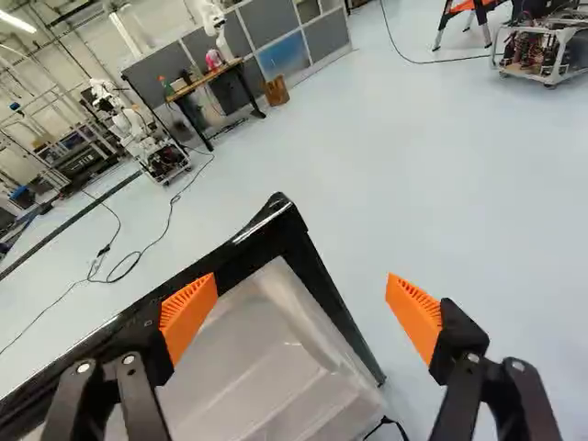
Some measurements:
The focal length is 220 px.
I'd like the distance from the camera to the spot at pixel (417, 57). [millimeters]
2615
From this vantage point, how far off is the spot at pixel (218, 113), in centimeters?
331.7
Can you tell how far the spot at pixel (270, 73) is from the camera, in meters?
3.395
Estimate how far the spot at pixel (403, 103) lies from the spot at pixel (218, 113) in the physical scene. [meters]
2.641
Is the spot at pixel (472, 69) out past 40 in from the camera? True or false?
true
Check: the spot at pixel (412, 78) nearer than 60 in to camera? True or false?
false
